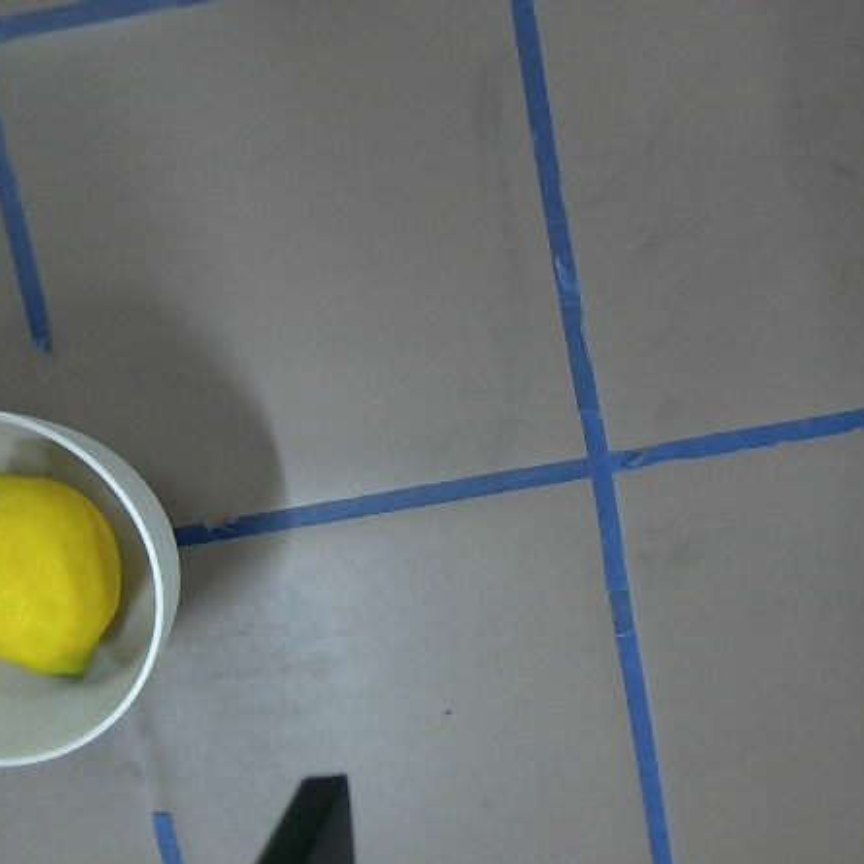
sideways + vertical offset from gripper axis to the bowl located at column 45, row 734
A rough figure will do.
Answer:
Left: 9 in, down: 3 in.
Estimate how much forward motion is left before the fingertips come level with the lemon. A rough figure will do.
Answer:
Approx. 9 in.
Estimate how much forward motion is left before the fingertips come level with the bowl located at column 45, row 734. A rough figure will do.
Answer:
Approx. 9 in.
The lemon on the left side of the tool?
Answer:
yes
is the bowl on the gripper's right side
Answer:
no
